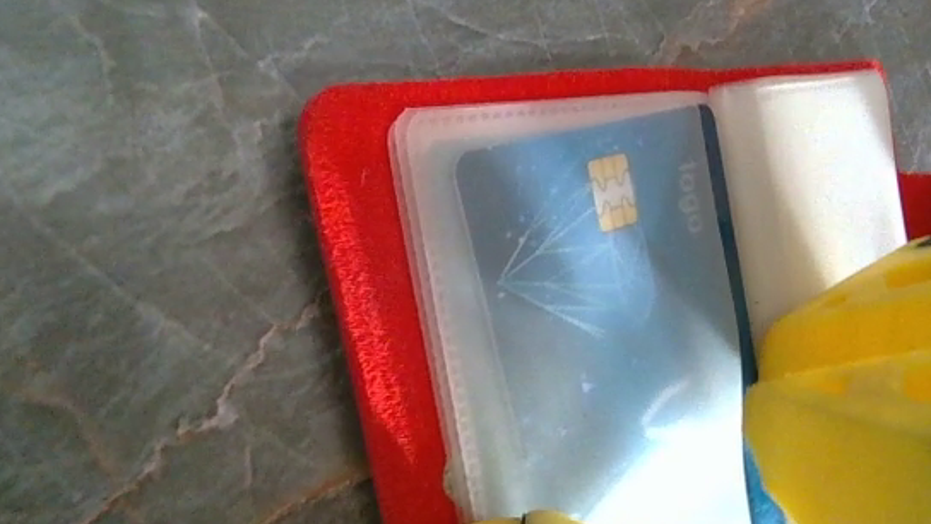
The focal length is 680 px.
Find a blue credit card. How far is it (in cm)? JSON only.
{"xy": [603, 240], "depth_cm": 10.3}
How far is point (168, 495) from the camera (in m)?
0.076
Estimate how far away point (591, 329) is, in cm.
10.2
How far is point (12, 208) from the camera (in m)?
0.069
